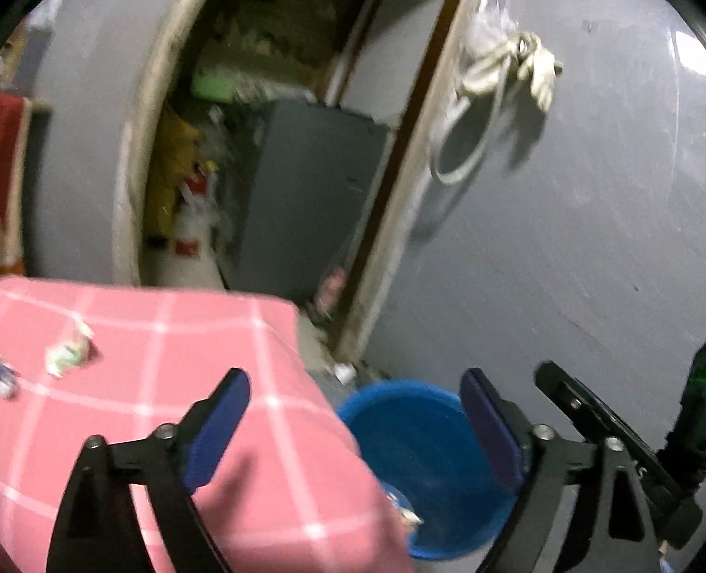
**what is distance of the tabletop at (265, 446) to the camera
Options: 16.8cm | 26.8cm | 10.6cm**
16.8cm

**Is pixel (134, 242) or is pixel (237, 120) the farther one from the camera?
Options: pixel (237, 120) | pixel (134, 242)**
pixel (237, 120)

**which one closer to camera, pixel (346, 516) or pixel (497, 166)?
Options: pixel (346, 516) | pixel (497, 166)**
pixel (346, 516)

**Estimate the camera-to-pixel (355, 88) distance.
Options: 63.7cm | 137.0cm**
137.0cm

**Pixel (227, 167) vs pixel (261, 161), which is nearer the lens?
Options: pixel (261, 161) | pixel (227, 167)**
pixel (261, 161)

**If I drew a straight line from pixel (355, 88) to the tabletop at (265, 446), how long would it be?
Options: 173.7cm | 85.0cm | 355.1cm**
173.7cm

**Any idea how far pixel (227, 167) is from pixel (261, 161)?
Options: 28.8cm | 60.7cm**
60.7cm

